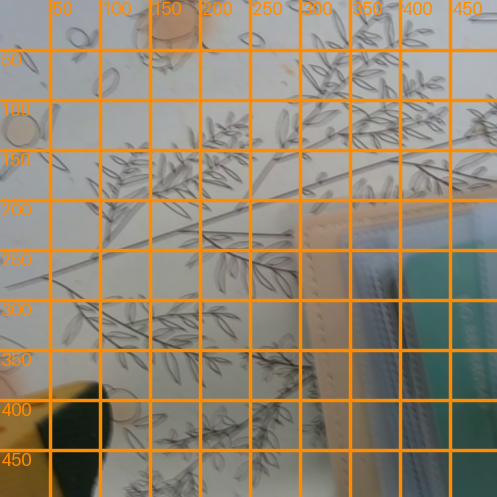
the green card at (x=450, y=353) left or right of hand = Right.
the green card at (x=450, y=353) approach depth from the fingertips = 7 mm.
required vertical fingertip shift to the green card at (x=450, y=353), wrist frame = Up: 8 mm.
